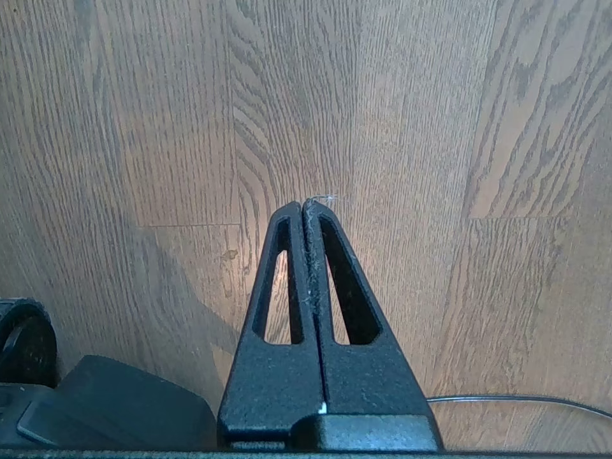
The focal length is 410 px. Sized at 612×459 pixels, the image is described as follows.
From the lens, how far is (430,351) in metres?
0.549

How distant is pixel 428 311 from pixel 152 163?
1.230 ft

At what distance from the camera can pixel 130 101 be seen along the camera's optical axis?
0.407 m

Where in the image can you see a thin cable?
(535, 399)

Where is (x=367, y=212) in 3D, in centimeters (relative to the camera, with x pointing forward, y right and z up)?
(46.8, 6.7, 1.9)

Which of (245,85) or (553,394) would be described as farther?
(553,394)

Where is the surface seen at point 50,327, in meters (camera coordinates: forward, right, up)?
(0.493, -0.328, -0.126)

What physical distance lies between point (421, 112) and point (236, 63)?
0.193m

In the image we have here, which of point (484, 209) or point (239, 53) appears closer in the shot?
point (239, 53)

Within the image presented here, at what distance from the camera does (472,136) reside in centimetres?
44.1

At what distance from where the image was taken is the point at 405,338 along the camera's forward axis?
0.539m

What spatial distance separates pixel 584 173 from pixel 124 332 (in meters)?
0.577

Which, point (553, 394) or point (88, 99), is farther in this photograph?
point (553, 394)

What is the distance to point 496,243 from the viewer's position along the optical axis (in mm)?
492

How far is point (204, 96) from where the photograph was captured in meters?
0.409

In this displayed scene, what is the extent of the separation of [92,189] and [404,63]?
0.356 meters

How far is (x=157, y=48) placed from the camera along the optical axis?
15.30 inches

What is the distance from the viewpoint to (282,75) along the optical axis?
1.332 feet
